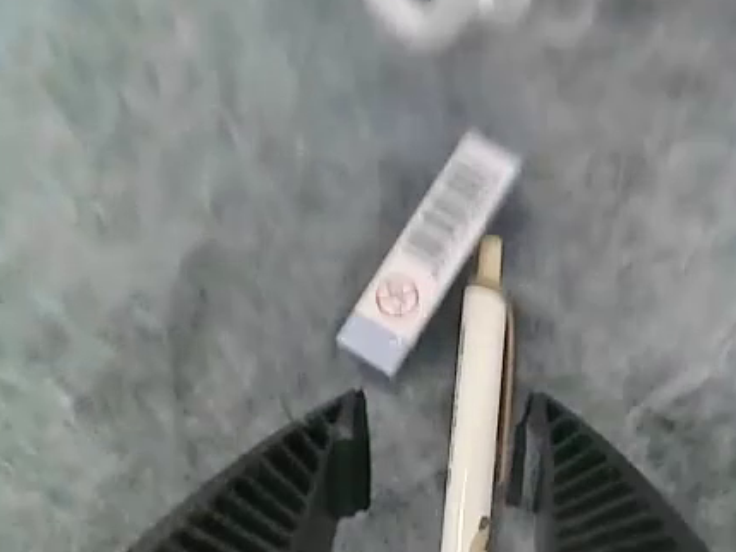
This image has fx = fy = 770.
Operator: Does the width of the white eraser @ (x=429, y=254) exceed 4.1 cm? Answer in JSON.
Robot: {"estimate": false}
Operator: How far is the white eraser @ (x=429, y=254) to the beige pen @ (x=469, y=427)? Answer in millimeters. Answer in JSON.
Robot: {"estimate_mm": 41}
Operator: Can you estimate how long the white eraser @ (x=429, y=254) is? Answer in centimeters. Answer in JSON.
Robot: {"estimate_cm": 6.1}
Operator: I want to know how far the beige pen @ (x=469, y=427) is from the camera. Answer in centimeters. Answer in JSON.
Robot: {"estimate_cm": 17.2}
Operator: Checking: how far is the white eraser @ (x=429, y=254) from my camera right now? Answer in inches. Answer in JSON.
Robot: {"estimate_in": 7.1}
